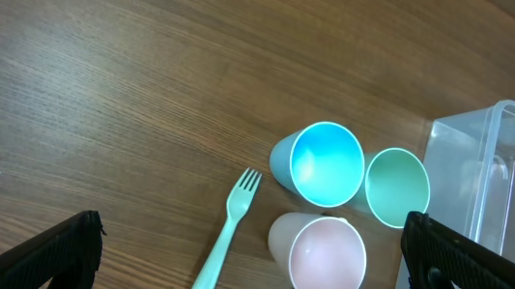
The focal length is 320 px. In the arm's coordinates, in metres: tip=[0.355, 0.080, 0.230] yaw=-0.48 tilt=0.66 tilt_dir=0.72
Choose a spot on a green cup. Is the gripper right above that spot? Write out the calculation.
Green cup: at (395, 192)
Going straight down, the gripper lands at: (189, 180)
Gap right in the image ≈ 0.213 m
Gap up in the image ≈ -0.011 m
Image right, in the arm's axes = (cos(yaw), sin(yaw)) = (cos(-0.48), sin(-0.48)) = (0.887, -0.462)
Image up, in the arm's axes = (-sin(yaw), cos(yaw)) = (0.462, 0.887)
Move = gap right * image right + gap up * image up = 0.213 * (0.887, -0.462) + (-0.011) * (0.462, 0.887) = (0.184, -0.108) m
Goal = tip + move = (0.355, 0.080) + (0.184, -0.108) = (0.539, -0.028) m
Length of the move = sqrt(0.184^2 + (-0.108)^2) = 0.213 m
Lined up (within 0.02 m)? 0.213 >= 0.02, so no
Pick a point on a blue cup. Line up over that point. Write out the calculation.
Blue cup: at (316, 157)
Going straight down, the gripper lands at: (189, 180)
Gap right in the image ≈ 0.138 m
Gap up in the image ≈ 0.027 m
Image right, in the arm's axes = (cos(yaw), sin(yaw)) = (cos(-0.48), sin(-0.48)) = (0.887, -0.462)
Image up, in the arm's axes = (-sin(yaw), cos(yaw)) = (0.462, 0.887)
Move = gap right * image right + gap up * image up = 0.138 * (0.887, -0.462) + 0.027 * (0.462, 0.887) = (0.135, -0.040) m
Goal = tip + move = (0.355, 0.080) + (0.135, -0.040) = (0.490, 0.040) m
Length of the move = sqrt(0.135^2 + (-0.040)^2) = 0.141 m
Already lined up (within 0.02 m)? 0.141 >= 0.02, so no
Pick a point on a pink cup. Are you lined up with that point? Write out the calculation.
Pink cup: at (316, 245)
Going straight down, the gripper lands at: (189, 180)
Gap right in the image ≈ 0.114 m
Gap up in the image ≈ -0.057 m
Image right, in the arm's axes = (cos(yaw), sin(yaw)) = (cos(-0.48), sin(-0.48)) = (0.887, -0.462)
Image up, in the arm's axes = (-sin(yaw), cos(yaw)) = (0.462, 0.887)
Move = gap right * image right + gap up * image up = 0.114 * (0.887, -0.462) + (-0.057) * (0.462, 0.887) = (0.075, -0.103) m
Goal = tip + move = (0.355, 0.080) + (0.075, -0.103) = (0.430, -0.023) m
Length of the move = sqrt(0.075^2 + (-0.103)^2) = 0.127 m
Lined up (within 0.02 m)? 0.127 >= 0.02, so no
